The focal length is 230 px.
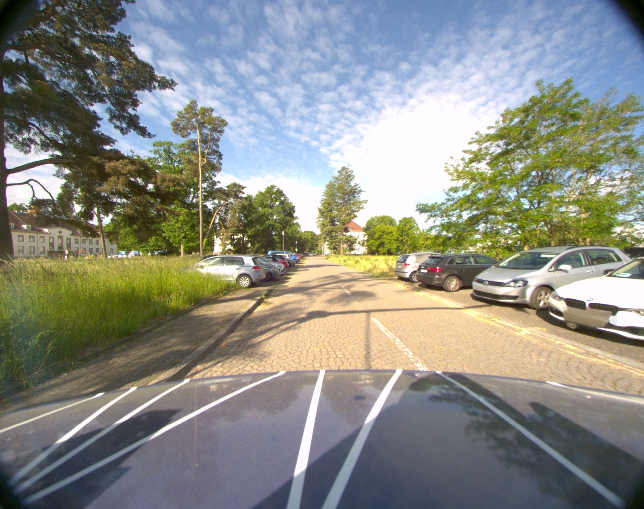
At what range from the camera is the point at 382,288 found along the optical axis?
10.3 meters

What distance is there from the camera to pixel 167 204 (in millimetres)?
10736

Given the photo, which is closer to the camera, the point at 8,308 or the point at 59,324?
the point at 8,308

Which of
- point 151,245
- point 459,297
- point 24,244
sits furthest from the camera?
point 24,244

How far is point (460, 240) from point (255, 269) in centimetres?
1104

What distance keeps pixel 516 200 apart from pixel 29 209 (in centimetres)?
2315

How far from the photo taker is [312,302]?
24.8ft

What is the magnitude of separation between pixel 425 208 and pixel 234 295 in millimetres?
12516

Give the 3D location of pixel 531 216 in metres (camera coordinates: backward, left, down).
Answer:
(-11.26, -10.36, -2.04)

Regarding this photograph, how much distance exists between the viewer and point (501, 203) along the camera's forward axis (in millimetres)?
12800

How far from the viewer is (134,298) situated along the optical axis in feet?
16.0

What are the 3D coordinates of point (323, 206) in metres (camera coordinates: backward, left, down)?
(-74.31, -0.18, -16.65)

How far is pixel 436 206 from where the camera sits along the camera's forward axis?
14.3m

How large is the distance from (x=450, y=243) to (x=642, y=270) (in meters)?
8.68

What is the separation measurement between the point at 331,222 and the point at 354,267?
53765mm

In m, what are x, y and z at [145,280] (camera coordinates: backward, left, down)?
(-5.45, 4.28, 0.57)

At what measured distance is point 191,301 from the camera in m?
6.20

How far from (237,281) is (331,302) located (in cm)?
476

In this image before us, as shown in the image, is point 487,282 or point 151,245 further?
point 151,245

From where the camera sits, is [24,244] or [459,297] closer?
[459,297]

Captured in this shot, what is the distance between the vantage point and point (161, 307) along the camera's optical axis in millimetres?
5191

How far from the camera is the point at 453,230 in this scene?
45.2ft

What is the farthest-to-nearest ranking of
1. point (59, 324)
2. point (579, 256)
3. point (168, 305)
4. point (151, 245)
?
point (151, 245)
point (579, 256)
point (168, 305)
point (59, 324)
